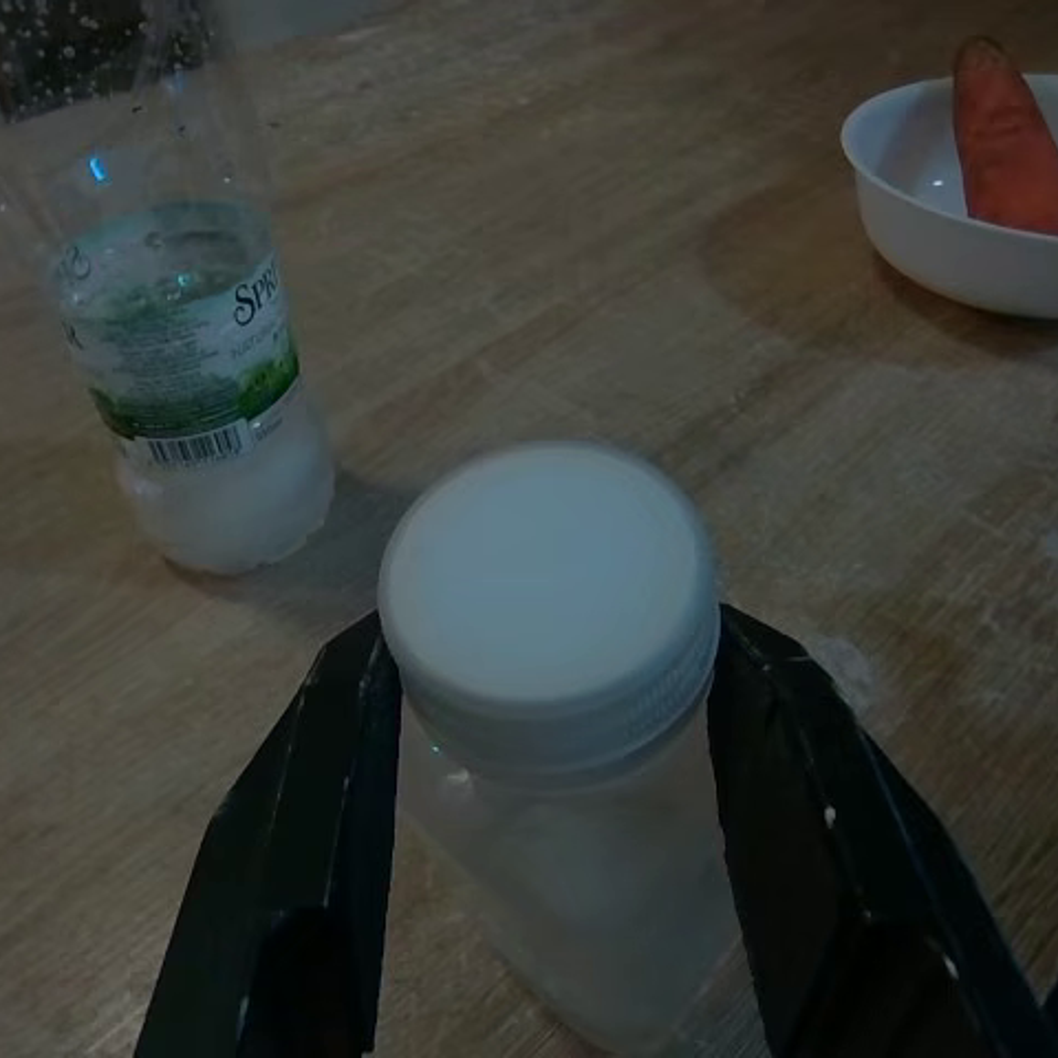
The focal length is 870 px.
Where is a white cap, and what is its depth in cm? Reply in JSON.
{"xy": [549, 585], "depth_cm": 9.1}
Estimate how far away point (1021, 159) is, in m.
0.341
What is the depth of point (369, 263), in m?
0.414
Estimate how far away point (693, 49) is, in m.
0.600
